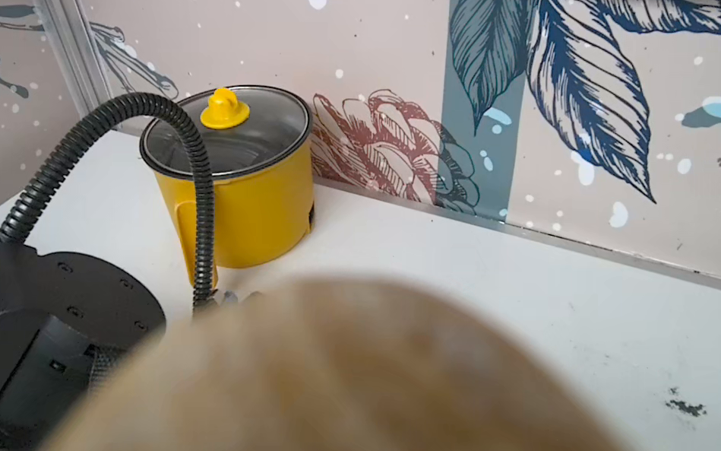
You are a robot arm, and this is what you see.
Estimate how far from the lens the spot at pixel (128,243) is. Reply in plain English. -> That's 58.4 cm.
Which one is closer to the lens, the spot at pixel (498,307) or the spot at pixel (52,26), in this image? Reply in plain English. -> The spot at pixel (498,307), I think.
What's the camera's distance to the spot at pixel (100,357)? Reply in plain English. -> Roughly 19.2 cm from the viewpoint.
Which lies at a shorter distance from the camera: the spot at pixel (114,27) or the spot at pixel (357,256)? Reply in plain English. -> It looks like the spot at pixel (357,256) is nearer.
